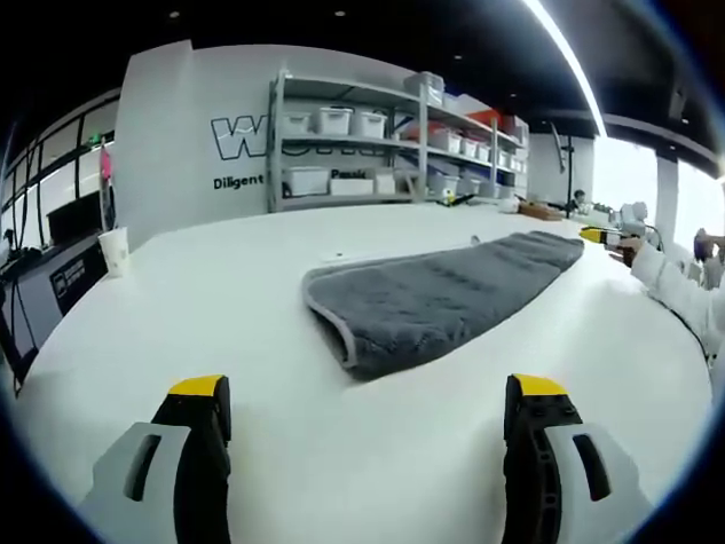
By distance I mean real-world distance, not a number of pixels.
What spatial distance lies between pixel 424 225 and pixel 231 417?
61.5 centimetres

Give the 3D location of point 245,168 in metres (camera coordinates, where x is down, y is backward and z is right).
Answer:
(-1.043, -2.098, -1.184)

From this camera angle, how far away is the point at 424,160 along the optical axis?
7.628 ft

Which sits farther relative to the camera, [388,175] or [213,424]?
[388,175]

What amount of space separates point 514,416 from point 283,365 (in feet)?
0.465

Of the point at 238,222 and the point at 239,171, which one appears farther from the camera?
the point at 239,171

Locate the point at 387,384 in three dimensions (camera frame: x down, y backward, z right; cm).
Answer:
(7.0, -14.0, 1.6)

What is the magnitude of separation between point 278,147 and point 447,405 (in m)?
1.984

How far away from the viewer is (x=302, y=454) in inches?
3.62

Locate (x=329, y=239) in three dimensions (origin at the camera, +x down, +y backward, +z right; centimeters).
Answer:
(-6.2, -46.6, -6.4)

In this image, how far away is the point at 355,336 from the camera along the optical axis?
0.146 m

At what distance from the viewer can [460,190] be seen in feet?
9.914

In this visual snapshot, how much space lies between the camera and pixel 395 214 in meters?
0.800

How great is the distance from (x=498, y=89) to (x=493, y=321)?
15.115ft

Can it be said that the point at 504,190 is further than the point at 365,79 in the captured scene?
Yes

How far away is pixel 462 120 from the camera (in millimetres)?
2655

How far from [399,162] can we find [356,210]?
240.8 centimetres

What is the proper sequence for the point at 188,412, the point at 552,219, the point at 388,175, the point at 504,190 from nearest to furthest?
1. the point at 188,412
2. the point at 552,219
3. the point at 388,175
4. the point at 504,190

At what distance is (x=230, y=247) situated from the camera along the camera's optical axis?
427mm

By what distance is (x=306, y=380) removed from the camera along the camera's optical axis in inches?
5.54

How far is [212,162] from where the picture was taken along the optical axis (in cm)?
188.9

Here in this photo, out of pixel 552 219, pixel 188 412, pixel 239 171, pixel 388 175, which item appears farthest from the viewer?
pixel 388 175

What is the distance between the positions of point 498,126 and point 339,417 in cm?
561.7
